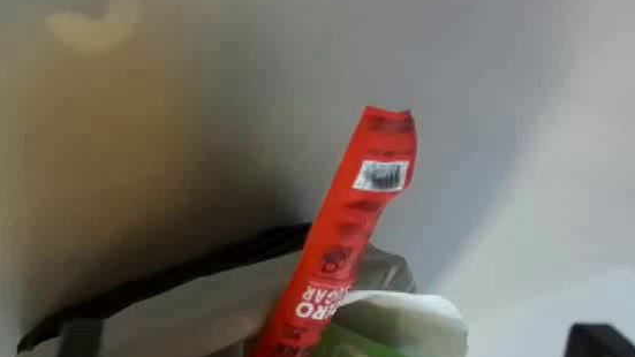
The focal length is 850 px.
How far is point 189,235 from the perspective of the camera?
404mm

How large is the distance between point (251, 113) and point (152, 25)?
6.2 cm

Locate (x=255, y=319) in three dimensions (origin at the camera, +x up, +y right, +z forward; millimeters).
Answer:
(-56, -25, 335)

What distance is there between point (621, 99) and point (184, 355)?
27.8 cm

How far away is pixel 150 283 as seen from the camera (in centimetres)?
40.0

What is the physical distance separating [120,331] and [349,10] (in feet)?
0.58

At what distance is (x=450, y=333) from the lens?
0.35 m

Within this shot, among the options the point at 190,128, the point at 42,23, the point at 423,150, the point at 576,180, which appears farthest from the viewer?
the point at 576,180

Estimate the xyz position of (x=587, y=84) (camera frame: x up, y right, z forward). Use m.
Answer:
(0.046, 0.133, 0.467)

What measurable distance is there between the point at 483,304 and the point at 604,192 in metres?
0.09

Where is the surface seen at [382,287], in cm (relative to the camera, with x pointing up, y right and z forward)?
(-4.4, 2.5, 34.4)

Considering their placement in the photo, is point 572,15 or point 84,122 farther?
point 572,15

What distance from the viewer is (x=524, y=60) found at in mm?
447

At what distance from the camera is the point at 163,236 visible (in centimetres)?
39.9

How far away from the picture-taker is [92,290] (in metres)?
0.39

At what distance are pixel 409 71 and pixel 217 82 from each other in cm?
9.6

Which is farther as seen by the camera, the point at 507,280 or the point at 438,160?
the point at 507,280

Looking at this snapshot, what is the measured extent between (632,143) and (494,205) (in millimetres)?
83

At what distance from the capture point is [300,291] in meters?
0.32

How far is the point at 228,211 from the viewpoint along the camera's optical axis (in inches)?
16.07

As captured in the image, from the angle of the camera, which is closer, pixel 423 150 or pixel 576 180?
pixel 423 150

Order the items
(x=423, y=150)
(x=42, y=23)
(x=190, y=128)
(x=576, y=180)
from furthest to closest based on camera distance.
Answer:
1. (x=576, y=180)
2. (x=423, y=150)
3. (x=190, y=128)
4. (x=42, y=23)

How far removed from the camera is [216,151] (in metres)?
0.40
